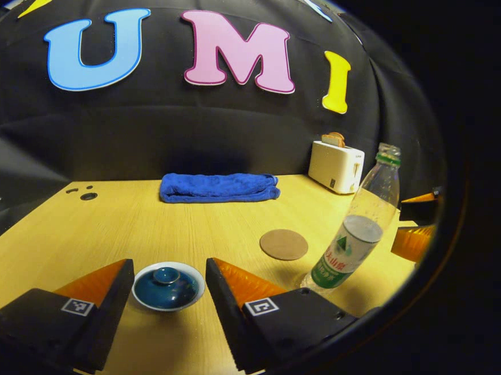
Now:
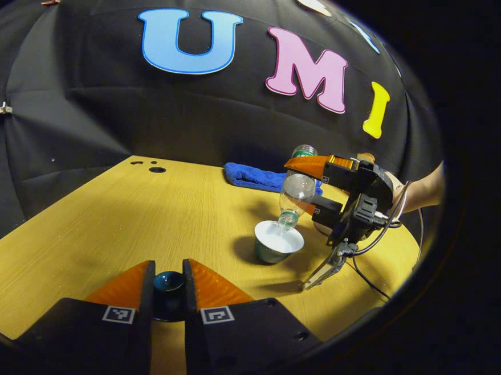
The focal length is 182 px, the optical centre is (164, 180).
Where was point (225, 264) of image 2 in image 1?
hidden
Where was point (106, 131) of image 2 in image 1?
[39, 162]
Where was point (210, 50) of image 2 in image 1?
[114, 55]
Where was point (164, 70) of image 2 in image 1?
[70, 90]
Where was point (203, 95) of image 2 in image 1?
[116, 107]
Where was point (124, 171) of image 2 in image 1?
[55, 203]
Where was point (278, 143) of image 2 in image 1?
[219, 141]
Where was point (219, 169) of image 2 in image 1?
[158, 184]
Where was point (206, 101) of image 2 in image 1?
[121, 112]
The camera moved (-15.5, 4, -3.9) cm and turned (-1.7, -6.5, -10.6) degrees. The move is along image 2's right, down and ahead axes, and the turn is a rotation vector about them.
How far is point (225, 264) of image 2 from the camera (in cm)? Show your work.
In image 1: hidden, so can't triangulate
Depth: about 21.2 cm
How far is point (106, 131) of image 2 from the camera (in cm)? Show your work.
In image 1: (39, 162)
Lens distortion: too large to triangulate
Depth: about 64.2 cm
